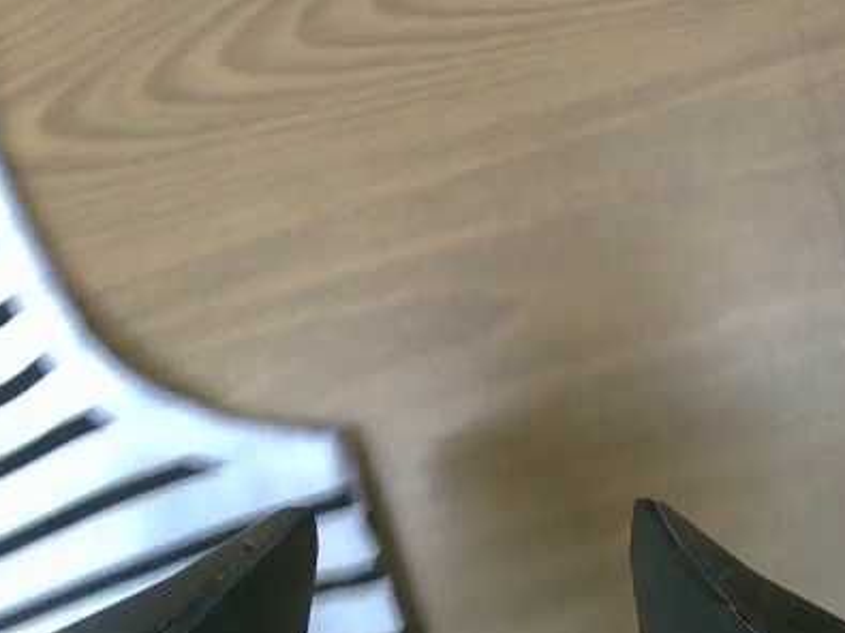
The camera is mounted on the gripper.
Operator: The striped cloth @ 9,484 is how far from the camera?
Robot: 21.6 centimeters.
Operator: In which direction and by how much should the end effector translate sideways to align with the striped cloth @ 9,484?
Robot: 12.1 centimeters left.
